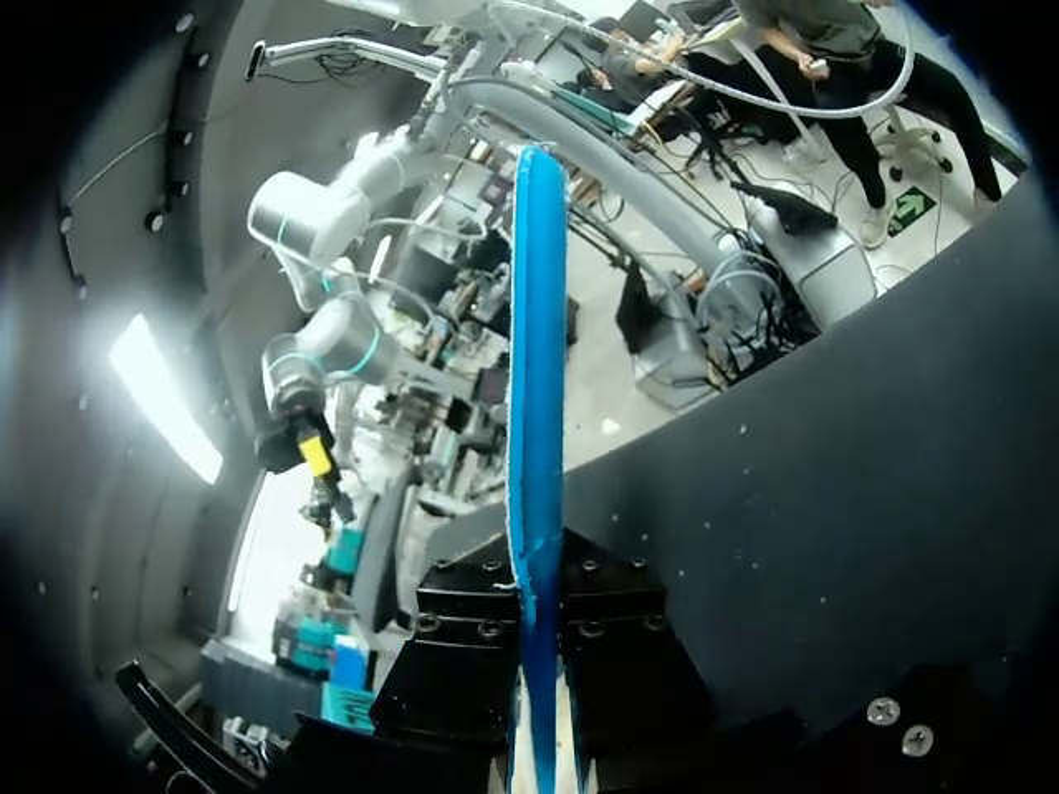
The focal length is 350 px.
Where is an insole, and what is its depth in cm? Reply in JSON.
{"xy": [533, 399], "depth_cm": 7.3}
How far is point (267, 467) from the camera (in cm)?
35.0
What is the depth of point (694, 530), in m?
0.202
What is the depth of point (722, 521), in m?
0.187
